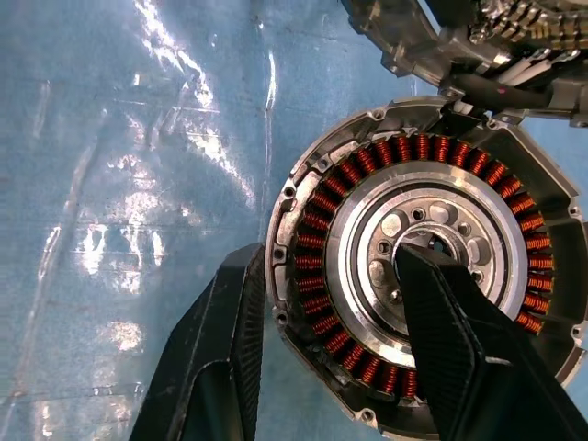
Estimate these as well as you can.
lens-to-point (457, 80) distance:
9.0 cm
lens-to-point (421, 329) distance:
8.6 cm
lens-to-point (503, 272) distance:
10.6 cm
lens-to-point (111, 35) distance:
11.6 cm
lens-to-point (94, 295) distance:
10.2 cm
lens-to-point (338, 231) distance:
10.7 cm
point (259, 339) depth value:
8.8 cm
